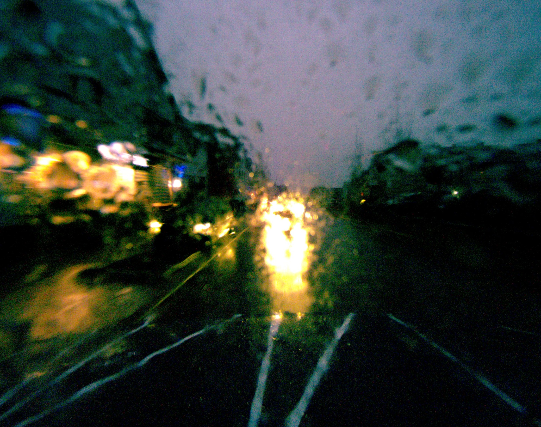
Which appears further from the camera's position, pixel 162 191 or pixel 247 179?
pixel 247 179

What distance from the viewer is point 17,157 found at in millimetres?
5802

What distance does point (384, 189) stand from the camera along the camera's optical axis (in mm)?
48383

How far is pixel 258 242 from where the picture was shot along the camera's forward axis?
351 inches

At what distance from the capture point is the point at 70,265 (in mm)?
6080

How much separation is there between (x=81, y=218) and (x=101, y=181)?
62.0 inches

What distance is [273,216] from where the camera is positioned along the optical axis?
50.0 ft

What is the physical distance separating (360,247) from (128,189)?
9.73m

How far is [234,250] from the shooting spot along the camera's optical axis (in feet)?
25.2

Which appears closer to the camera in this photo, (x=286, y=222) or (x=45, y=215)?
(x=45, y=215)

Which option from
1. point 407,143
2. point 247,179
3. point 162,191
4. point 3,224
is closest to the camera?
point 3,224

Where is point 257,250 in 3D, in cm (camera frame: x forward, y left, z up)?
(752, 43, -124)

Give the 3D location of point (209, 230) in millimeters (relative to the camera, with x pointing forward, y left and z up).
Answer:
(6792, 1854, -495)

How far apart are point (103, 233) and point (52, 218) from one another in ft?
4.40

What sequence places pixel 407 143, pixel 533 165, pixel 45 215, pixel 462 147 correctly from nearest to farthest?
pixel 45 215, pixel 407 143, pixel 533 165, pixel 462 147

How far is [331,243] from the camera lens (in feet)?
25.6

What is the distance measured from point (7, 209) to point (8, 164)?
3.52 feet

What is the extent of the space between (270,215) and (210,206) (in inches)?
292

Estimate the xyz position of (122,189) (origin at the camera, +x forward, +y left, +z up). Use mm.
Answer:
(9754, 6414, 1084)

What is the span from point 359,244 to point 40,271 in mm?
8812

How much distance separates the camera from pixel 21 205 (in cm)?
581

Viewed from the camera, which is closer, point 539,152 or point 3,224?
point 3,224

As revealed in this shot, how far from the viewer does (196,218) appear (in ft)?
23.5
